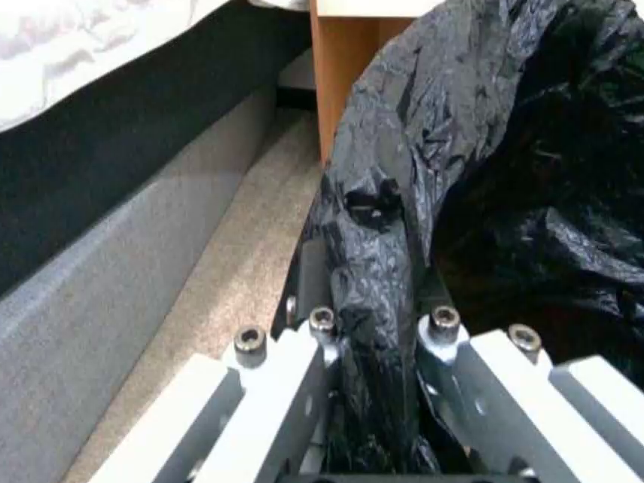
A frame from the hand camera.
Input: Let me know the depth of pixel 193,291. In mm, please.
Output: 648
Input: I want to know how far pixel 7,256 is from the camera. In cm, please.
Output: 34.8
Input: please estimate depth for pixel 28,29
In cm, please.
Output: 30.7
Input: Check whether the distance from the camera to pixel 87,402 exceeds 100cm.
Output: no
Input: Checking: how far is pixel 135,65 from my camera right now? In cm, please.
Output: 43.3
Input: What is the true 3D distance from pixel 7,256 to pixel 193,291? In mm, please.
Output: 313
